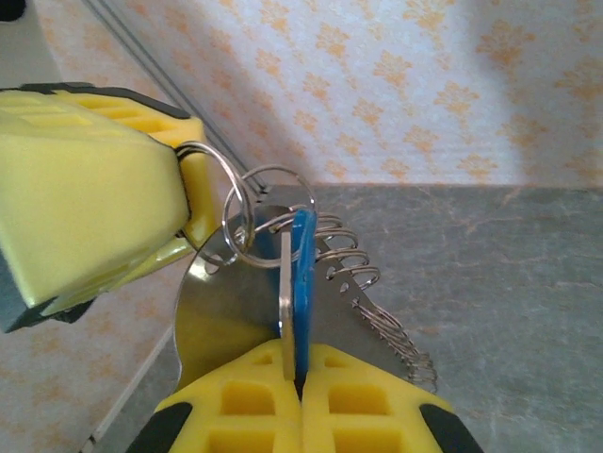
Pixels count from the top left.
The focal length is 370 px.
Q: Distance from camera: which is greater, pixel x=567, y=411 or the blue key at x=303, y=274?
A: Of pixel x=567, y=411 and the blue key at x=303, y=274, the camera is farther from pixel x=567, y=411.
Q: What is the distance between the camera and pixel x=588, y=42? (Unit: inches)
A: The z-distance from the camera to pixel x=588, y=42 is 14 in.
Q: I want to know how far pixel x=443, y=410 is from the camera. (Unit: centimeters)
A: In camera coordinates, pixel x=443, y=410 has a depth of 6 cm.
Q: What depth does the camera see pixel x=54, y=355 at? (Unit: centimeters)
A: The distance from the camera to pixel x=54, y=355 is 70 cm.
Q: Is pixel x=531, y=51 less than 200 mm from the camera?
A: no
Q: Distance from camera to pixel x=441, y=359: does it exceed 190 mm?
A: yes
